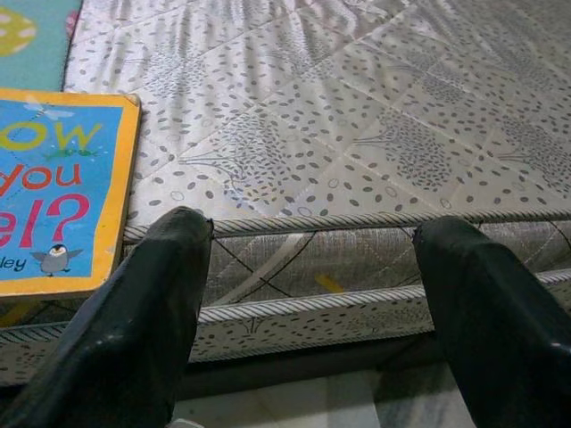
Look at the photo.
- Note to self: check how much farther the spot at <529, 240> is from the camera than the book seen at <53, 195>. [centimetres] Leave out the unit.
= 7.9
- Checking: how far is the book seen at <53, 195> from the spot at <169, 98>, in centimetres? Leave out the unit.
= 14.6
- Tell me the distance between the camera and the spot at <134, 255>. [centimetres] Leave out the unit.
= 7.0
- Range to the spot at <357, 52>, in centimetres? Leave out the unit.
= 45.0
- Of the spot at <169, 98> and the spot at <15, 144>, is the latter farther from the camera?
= no
